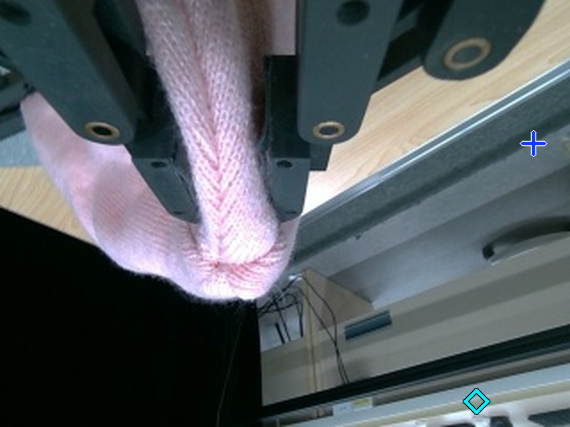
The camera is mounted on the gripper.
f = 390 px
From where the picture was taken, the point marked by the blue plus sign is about 1.31 metres away.
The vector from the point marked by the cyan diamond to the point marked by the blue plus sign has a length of 0.85 metres.
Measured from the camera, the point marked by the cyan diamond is 1.13 metres away.
